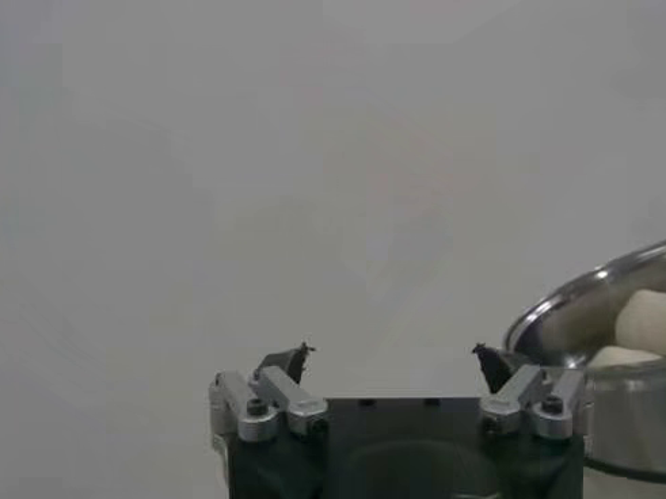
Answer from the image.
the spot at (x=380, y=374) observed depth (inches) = 24.2
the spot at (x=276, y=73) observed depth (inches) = 24.5
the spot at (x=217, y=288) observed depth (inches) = 24.0
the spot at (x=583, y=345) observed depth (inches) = 16.6
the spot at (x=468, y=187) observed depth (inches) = 24.5
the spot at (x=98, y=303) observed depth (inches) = 23.7
